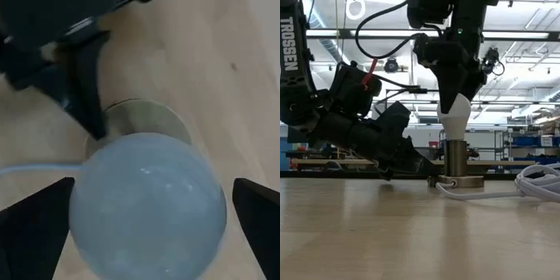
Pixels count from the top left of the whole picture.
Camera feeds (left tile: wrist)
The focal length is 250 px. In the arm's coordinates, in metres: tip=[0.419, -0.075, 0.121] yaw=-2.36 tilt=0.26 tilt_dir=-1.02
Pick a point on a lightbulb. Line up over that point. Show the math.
Lightbulb: at (147, 198)
Going straight down, the gripper lands at: (155, 184)
Gap right in the image ≈ -0.006 m
Gap up in the image ≈ 0.000 m
Image right, in the arm's axes = (cos(yaw), sin(yaw)) = (cos(-2.36), sin(-2.36)) = (-0.710, -0.704)
Image up, in the arm's axes = (-sin(yaw), cos(yaw)) = (0.704, -0.710)
Move = gap right × image right + gap up × image up = -0.006 × (-0.710, -0.704) + 0.000 × (0.704, -0.710) = (0.004, 0.004) m
New position = tip + move = (0.419, -0.075) + (0.004, 0.004) = (0.423, -0.071) m
Length of the move = √(0.004² + 0.004²) = 0.006 m
Lined up already (within 0.02 m)? 0.006 < 0.02, so yes
